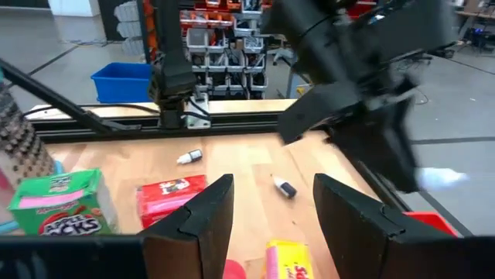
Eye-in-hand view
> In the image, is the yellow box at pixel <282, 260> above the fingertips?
No.
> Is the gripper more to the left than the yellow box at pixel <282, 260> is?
Yes
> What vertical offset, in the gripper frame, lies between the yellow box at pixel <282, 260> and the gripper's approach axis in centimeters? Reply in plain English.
9.9 cm down relative to the gripper axis.
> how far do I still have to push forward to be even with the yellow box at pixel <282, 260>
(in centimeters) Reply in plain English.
5.3 cm forward.
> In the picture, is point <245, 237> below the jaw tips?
Yes.
